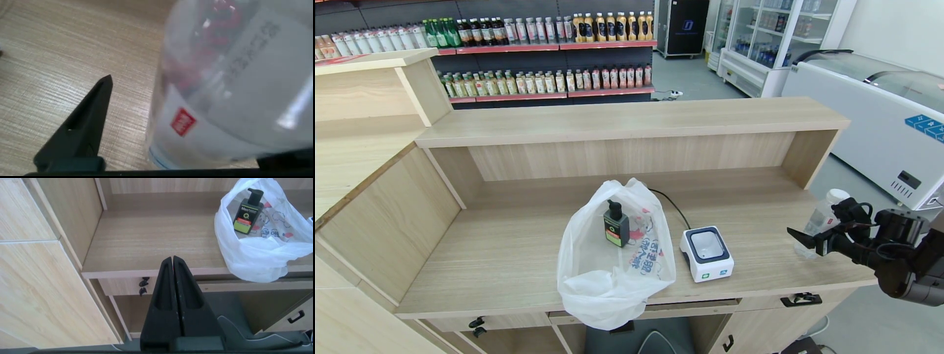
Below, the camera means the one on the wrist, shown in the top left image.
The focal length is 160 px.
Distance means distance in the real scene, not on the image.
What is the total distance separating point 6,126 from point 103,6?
0.214m

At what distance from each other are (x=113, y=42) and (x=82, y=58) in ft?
0.163

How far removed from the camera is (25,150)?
0.533ft

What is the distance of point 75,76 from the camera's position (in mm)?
204

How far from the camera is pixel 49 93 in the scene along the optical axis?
0.627 ft

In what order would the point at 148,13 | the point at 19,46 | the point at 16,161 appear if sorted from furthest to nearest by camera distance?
the point at 148,13 → the point at 19,46 → the point at 16,161

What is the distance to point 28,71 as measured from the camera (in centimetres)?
20.0

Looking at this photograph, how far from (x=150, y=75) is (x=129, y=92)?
1.48 inches

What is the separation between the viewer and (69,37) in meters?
0.230

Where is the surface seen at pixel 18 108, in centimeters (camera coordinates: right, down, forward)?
(-15.6, 2.4, 17.9)

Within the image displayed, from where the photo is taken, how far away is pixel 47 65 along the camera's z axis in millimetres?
207

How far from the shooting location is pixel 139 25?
10.03 inches

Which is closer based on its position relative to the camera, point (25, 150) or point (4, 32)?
point (25, 150)

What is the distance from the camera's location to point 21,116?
0.577 feet

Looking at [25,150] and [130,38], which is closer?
[25,150]

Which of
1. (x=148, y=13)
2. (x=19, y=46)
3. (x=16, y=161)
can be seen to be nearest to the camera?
(x=16, y=161)

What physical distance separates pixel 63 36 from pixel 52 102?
10.3 cm

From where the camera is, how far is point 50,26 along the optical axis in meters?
0.235

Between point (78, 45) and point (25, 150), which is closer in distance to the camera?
point (25, 150)

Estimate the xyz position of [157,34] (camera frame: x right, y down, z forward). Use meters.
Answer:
(0.001, -0.084, 0.250)

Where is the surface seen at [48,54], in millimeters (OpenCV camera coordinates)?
(-147, -46, 214)

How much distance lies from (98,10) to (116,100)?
165mm

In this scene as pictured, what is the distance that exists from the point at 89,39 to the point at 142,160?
18.1 centimetres
